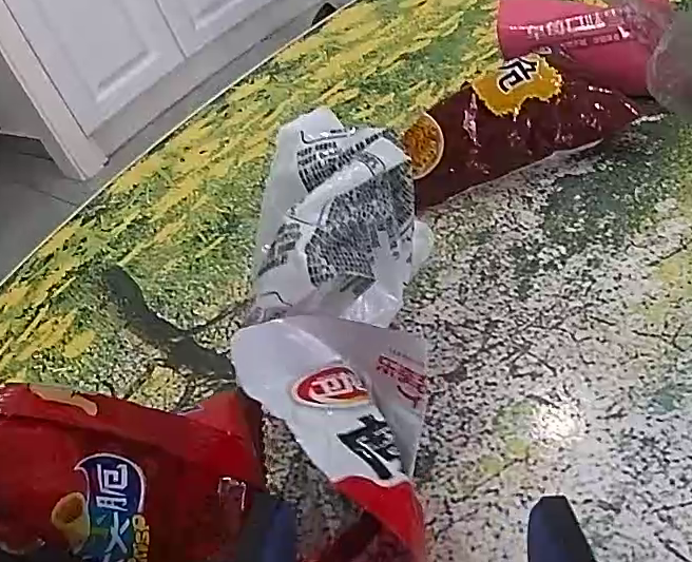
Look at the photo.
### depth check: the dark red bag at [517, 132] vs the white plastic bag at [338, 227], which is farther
Looks like the dark red bag.

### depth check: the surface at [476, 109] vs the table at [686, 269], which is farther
Looks like the surface at [476, 109].

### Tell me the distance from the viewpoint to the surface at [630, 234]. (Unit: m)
That's 0.177 meters.

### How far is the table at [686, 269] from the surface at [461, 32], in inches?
About 8.3 inches.

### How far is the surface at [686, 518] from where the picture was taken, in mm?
Roughly 114 millimeters.

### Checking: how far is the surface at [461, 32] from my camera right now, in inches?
12.7 inches, roughly.

